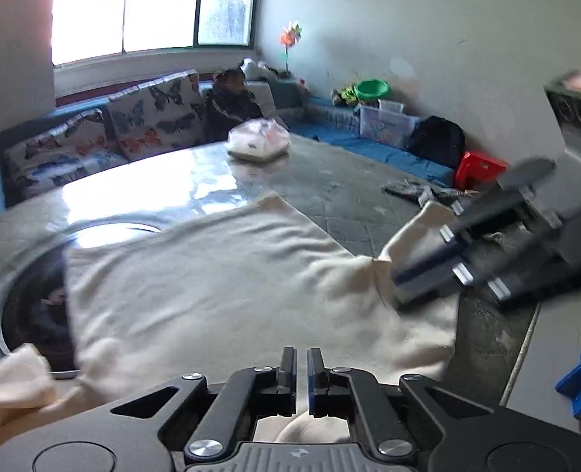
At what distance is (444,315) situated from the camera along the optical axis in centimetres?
25.3

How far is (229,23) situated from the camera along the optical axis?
2.689 metres

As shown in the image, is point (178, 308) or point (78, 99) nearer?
point (178, 308)

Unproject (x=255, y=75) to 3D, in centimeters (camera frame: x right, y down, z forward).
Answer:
(-27.8, -126.2, 230.2)

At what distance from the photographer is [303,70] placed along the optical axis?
2658 millimetres

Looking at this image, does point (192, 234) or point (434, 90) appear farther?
point (434, 90)

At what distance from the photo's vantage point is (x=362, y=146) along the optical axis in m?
1.989

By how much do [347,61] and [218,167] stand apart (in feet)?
7.410

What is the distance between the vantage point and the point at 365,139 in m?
2.151

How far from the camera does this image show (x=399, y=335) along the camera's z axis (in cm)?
22.9

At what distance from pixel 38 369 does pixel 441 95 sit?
7.846 ft

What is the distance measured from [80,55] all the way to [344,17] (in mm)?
2103

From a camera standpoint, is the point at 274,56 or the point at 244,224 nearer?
the point at 244,224

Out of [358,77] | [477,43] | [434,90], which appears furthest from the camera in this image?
[358,77]

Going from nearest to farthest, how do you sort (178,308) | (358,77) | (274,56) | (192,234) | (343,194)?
(178,308), (192,234), (343,194), (358,77), (274,56)

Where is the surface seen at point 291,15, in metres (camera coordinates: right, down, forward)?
(-0.011, -2.077, 2.501)

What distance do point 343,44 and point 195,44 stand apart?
4.396 feet

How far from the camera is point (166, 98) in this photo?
5.664ft

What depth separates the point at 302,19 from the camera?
8.035ft

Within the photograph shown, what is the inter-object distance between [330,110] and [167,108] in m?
1.230

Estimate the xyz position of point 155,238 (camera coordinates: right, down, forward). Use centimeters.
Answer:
(-15.6, 0.0, 35.3)

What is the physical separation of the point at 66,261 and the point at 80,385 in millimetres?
175

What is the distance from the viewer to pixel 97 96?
1801 millimetres
